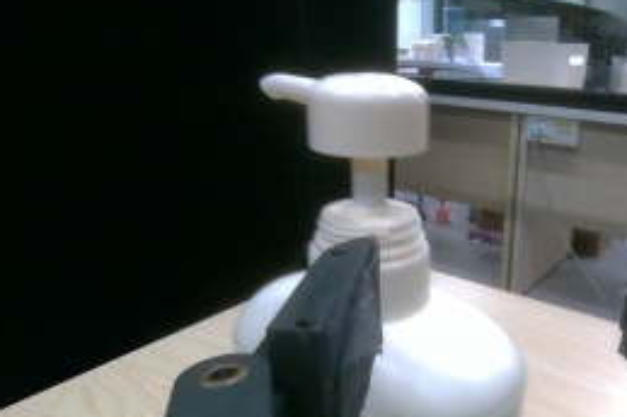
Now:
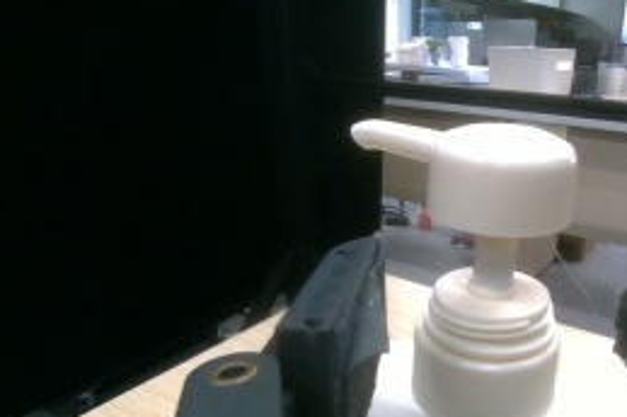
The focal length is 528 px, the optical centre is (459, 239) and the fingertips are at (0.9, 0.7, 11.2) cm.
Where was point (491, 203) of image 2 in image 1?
[355, 129]
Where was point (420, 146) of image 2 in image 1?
[303, 89]
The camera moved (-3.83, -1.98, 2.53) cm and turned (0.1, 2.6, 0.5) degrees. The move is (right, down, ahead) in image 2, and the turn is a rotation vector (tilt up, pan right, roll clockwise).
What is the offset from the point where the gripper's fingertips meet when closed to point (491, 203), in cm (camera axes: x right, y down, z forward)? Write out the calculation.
In image 1: (355, 129)
Lens distortion: small
Corrected for the turn = (355, 129) rotated by (-0.1, -2.6, -0.5) degrees = (329, 130)
Shift in x = 329 - 491 = -162 px
Pixels from centre = 329 - 459 = -130 px
Depth = (focal length × move right - pixels from centre × move ahead) / shift = (528 × (-3.83) - (-130) × 2.53) / (-162) = (-2022.24 - (-328.9)) / (-162) = -1693.34 / (-162) = 10.5 cm
Right of the camera = (x - centre x) × depth / focal length = (491 - 459) × 10.5 / 528 = 0.6 cm
Down from the camera = (y - centre y) × depth / focal length = (203 - 239) × 10.5 / 528 = -0.7 cm
From the fingertips = (right, down, depth) - fingertips = (0.6, -0.7, 10.5) - (0.9, 0.7, 11.2) = (-0.3, -1.4, -0.7) cm
Between the fingers? maybe
